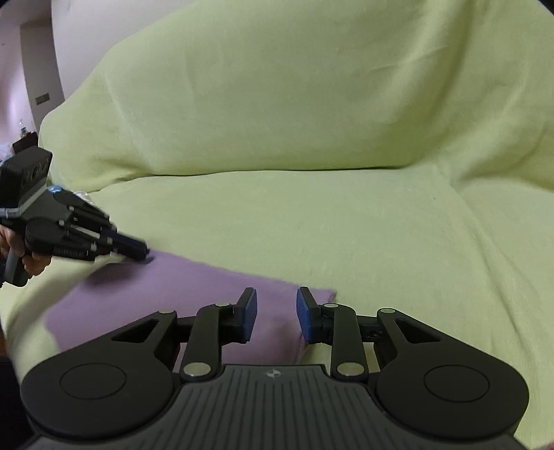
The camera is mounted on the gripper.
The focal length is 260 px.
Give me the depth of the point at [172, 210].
43.6cm
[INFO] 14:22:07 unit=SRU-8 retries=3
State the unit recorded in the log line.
The unit recorded is SRU-8.
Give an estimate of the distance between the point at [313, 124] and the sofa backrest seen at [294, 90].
6.4cm
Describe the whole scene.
A purple cloth lies on a seat covered in pale yellow-green fabric, with a similarly covered backrest behind it. A black gripper reaches in from the bottom edge, and a second black gripper at the left, with a hand beside it, is at the cloth's upper left edge.
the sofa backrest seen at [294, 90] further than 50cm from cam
no
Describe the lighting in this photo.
Bright, soft and fairly even.
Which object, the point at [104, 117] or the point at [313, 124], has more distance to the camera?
the point at [104, 117]
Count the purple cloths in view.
There is one purple cloth.
